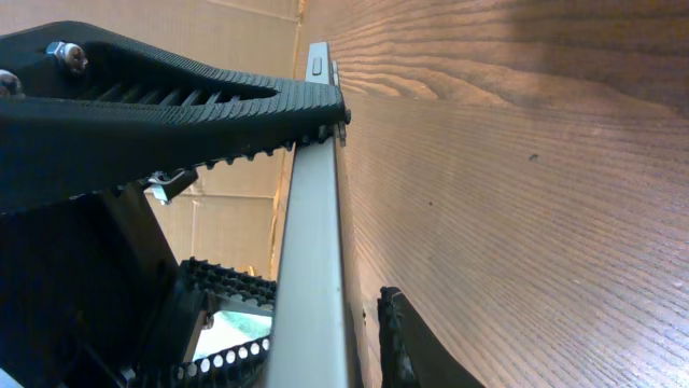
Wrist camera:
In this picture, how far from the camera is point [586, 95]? 172 millimetres
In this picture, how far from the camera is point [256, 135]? 70 millimetres
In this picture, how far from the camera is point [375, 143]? 378 millimetres
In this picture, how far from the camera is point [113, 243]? 113 millimetres
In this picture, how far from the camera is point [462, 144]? 253 millimetres
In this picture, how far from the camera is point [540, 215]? 192 millimetres
